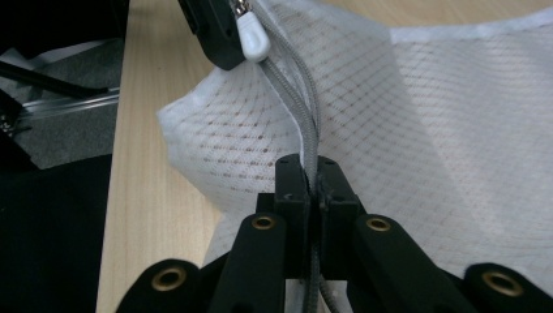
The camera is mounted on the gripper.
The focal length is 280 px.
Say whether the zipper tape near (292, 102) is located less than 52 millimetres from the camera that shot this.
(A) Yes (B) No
(B) No
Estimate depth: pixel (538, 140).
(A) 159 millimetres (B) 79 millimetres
(A) 159 millimetres
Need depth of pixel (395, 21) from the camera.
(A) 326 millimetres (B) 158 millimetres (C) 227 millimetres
(C) 227 millimetres
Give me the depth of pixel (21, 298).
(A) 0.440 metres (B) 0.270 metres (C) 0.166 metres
(C) 0.166 metres
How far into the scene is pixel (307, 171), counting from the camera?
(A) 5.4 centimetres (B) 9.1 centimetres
(B) 9.1 centimetres
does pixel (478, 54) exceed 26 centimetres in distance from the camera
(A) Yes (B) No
(B) No
